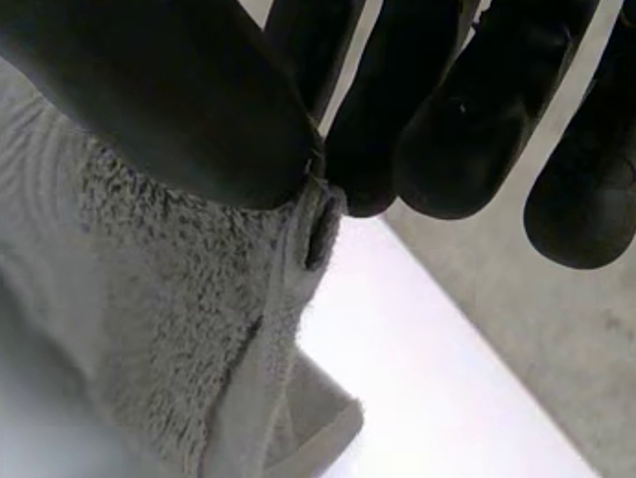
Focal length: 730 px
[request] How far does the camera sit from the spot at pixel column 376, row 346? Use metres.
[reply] It's roughly 0.563 m from the lens.
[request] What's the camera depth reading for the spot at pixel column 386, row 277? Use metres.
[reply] The spot at pixel column 386, row 277 sits about 0.661 m away.
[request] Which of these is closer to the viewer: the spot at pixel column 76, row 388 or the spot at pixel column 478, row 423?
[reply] The spot at pixel column 76, row 388, by the look of it.
